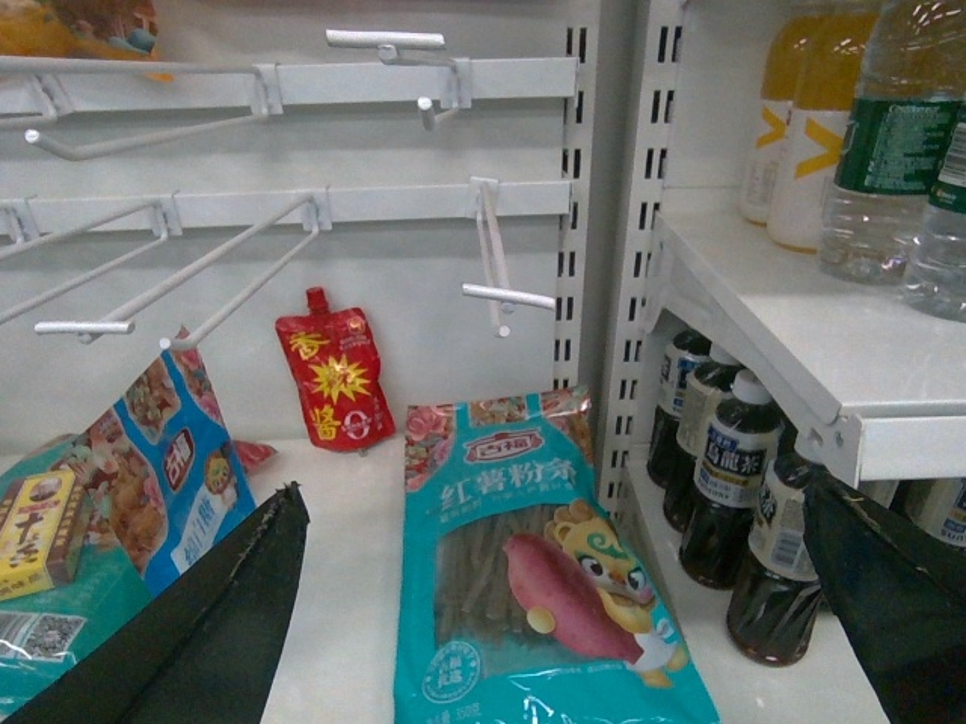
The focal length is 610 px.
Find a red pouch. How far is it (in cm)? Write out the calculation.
Pixel: (329, 346)
Edge pixels: (310, 288), (360, 448)
Span in the image = √((360 - 310)² + (448 - 288)²) = 168 px
Physical span ≈ 17.6 cm
Depth = focal length × physical span / span in the image = 610 × 17.6 / 168 = 63.9 cm
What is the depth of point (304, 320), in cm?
60.3
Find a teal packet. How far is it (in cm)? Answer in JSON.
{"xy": [535, 619], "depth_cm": 41.3}
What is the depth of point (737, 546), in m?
0.525
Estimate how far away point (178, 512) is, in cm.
36.6
